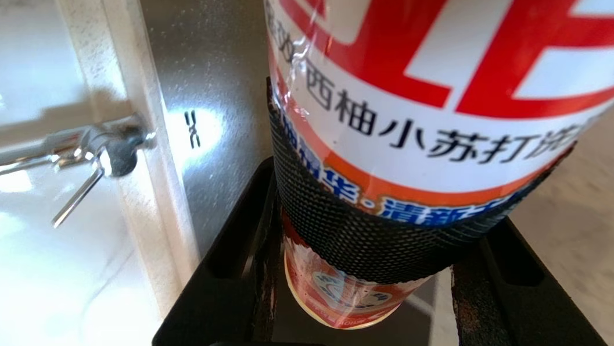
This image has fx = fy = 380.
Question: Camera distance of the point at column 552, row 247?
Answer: Approx. 0.140 metres

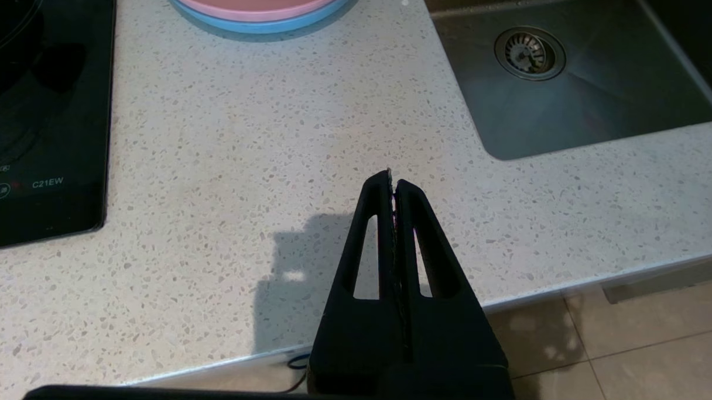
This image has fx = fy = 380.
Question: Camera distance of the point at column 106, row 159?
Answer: Approx. 0.302 metres

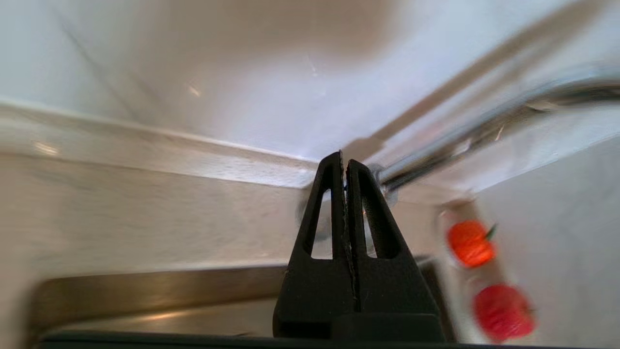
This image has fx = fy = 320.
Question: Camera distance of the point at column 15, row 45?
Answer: Approx. 0.189 metres

